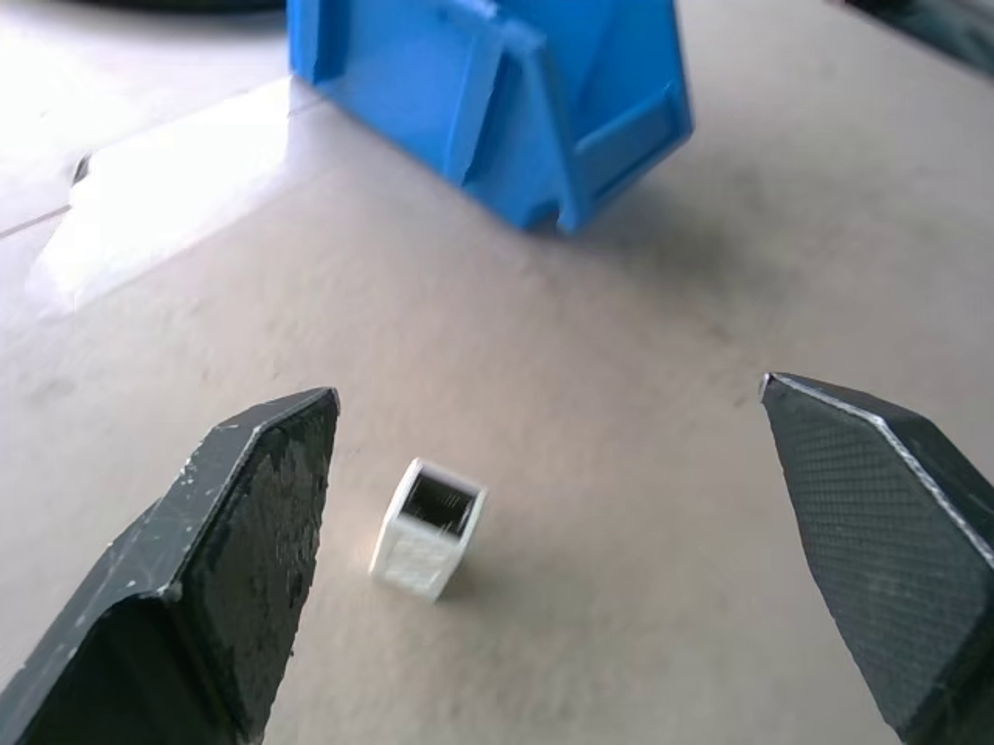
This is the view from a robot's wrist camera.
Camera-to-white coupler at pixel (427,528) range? 131 millimeters.
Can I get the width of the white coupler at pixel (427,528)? 18 millimeters.
